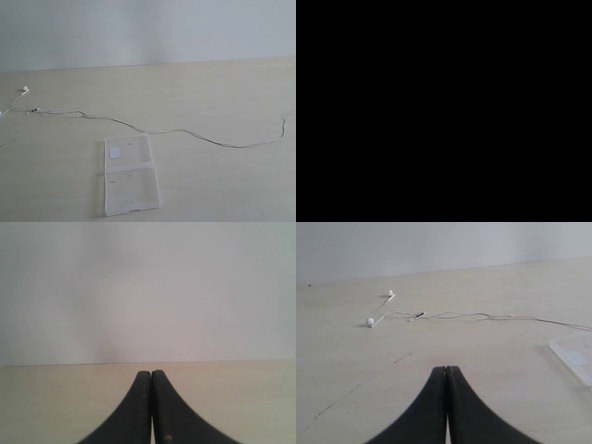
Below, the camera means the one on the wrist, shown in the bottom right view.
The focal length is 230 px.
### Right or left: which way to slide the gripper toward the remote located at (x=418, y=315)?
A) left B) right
A)

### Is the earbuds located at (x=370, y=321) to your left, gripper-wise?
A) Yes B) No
A)

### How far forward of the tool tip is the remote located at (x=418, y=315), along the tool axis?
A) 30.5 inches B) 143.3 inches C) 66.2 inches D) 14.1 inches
D)

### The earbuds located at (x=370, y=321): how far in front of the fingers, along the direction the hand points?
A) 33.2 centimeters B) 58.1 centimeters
A)

